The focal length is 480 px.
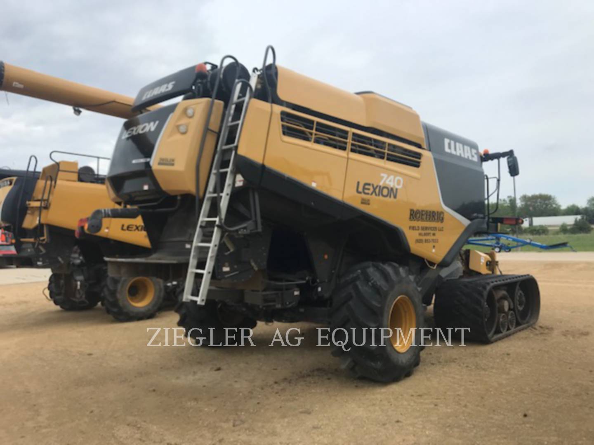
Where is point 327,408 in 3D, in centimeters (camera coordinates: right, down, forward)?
(26, 158, 409)

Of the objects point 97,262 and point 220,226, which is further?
point 97,262

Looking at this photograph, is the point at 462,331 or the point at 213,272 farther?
the point at 462,331

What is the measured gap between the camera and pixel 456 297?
6422 mm

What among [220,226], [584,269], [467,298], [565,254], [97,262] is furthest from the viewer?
[565,254]

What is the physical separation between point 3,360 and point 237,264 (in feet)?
13.0

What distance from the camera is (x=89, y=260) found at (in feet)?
30.9

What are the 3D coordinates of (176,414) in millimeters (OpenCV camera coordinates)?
(-1018, 1629, 4094)

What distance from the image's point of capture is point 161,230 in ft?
16.3

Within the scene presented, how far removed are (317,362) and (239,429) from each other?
205 cm

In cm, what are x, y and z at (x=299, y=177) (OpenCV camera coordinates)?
(2, -40, 427)

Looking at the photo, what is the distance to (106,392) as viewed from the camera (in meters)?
4.73

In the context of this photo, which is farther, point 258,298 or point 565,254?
point 565,254

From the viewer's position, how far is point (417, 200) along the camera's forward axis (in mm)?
5520

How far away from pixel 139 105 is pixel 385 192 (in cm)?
277

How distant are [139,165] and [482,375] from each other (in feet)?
13.0

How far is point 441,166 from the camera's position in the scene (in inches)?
239

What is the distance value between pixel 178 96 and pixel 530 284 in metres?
6.22

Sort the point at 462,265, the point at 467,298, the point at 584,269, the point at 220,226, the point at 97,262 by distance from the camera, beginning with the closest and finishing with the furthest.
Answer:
the point at 220,226 → the point at 467,298 → the point at 462,265 → the point at 97,262 → the point at 584,269

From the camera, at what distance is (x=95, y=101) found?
25.9 feet

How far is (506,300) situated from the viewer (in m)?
6.97

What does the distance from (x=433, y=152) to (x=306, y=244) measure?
226 centimetres

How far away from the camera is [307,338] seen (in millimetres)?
6930
